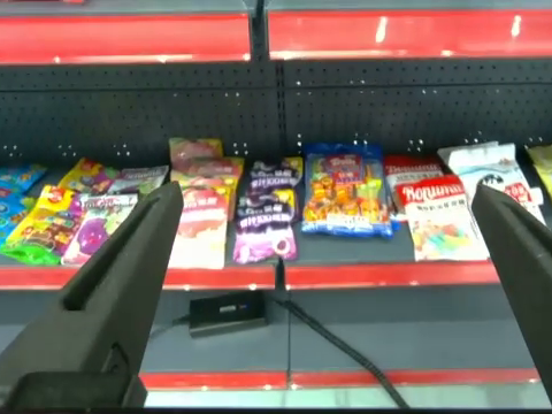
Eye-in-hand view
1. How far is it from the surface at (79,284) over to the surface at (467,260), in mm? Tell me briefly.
Straight line: 646 millimetres.
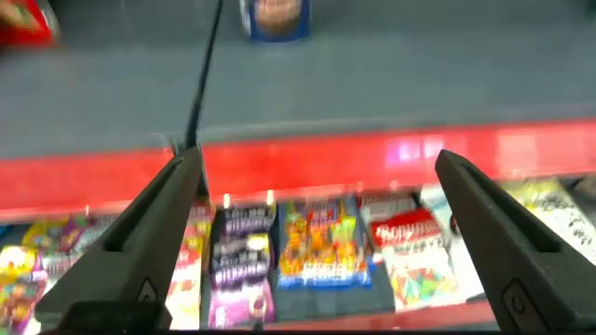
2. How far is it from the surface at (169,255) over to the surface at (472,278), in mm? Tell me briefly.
Straight line: 574 millimetres.
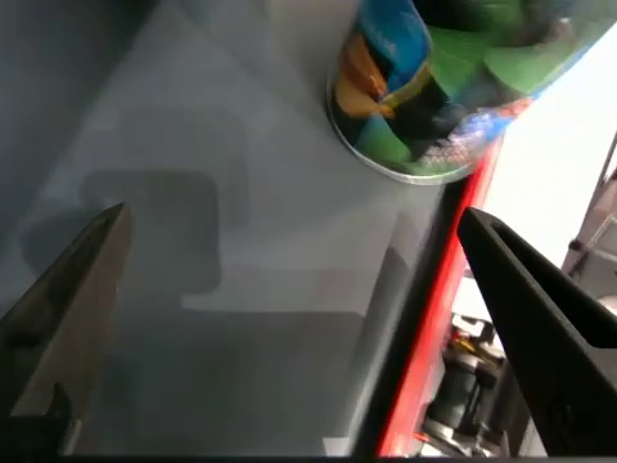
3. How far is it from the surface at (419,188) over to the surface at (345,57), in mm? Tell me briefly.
Straight line: 55 millimetres.
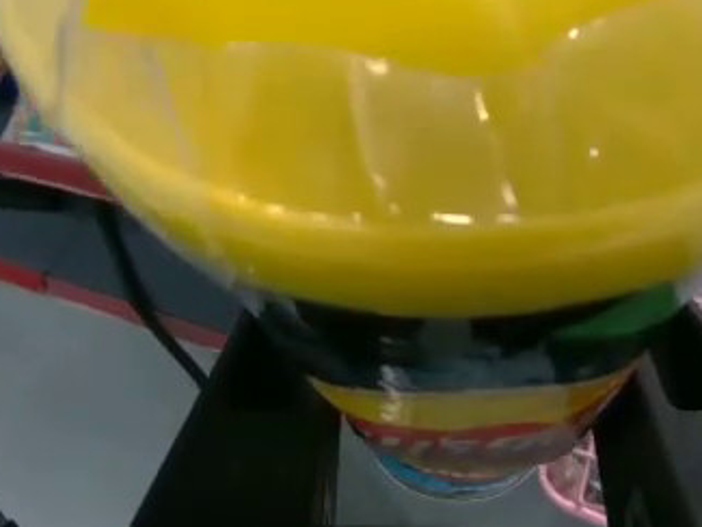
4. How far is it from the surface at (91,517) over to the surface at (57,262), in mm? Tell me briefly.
Straight line: 430 millimetres.
